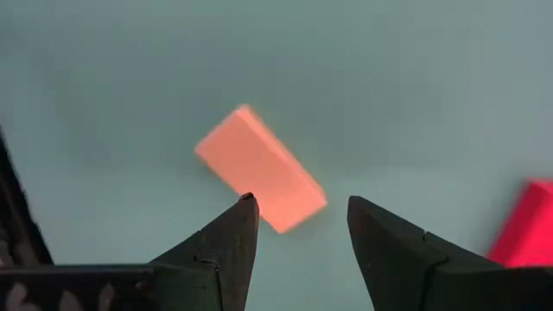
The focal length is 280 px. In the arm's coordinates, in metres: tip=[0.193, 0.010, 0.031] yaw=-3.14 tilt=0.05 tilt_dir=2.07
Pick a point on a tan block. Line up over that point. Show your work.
Tan block: pixel (260, 168)
Where the gripper would land: (298, 173)
Offset right in the image ~ -0.018 m
Offset up in the image ~ 0.002 m
Image right, in the arm's axes = (cos(yaw), sin(yaw)) = (cos(-3.14), sin(-3.14)) = (-1.000, -0.002)
Image up, in the arm's axes = (-sin(yaw), cos(yaw)) = (0.002, -1.000)
Move = offset right * image right + offset up * image up = -0.018 * (-1.000, -0.002) + 0.002 * (0.002, -1.000) = (0.018, -0.002) m
Target = tip + move = (0.193, 0.010) + (0.018, -0.002) = (0.211, 0.008) m
Distance to move = sqrt(0.018**2 + (-0.002)**2) = 0.018 m
Lined up before moving (within 0.02 m)? 0.018 < 0.02, so yes
